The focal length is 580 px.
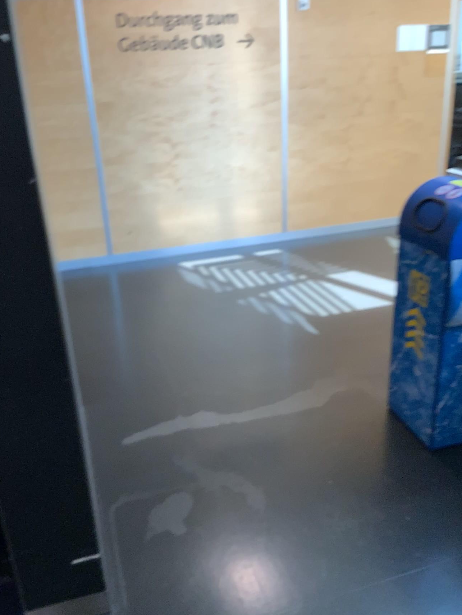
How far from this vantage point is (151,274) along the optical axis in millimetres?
4759

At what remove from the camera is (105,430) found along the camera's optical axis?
8.93 ft

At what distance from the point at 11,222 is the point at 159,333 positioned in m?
2.37

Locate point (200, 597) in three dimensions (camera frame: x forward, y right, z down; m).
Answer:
(1.86, -0.10, 0.92)

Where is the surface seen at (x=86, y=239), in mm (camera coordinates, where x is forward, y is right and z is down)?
(4934, -1230, -584)

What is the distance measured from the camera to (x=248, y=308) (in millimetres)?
3944

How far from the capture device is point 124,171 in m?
4.80

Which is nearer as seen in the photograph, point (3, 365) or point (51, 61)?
point (3, 365)

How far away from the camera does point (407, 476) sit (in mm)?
2345

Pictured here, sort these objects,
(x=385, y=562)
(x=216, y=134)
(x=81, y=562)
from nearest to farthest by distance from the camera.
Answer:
(x=81, y=562) < (x=385, y=562) < (x=216, y=134)

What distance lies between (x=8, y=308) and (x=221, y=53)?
3912 mm

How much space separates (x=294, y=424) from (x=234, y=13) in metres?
3.47

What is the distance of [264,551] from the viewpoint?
6.62ft

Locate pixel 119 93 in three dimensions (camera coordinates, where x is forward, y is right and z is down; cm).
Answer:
(456, -89, -170)

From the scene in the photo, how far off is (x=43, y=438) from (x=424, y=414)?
1.60m

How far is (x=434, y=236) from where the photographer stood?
2.21 meters

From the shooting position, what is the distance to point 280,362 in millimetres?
3247

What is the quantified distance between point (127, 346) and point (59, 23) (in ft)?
8.35

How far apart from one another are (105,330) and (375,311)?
177 cm

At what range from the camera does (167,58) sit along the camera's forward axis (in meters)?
4.57

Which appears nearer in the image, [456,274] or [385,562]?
[385,562]

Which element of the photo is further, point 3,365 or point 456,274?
point 456,274

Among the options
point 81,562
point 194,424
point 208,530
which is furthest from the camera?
point 194,424
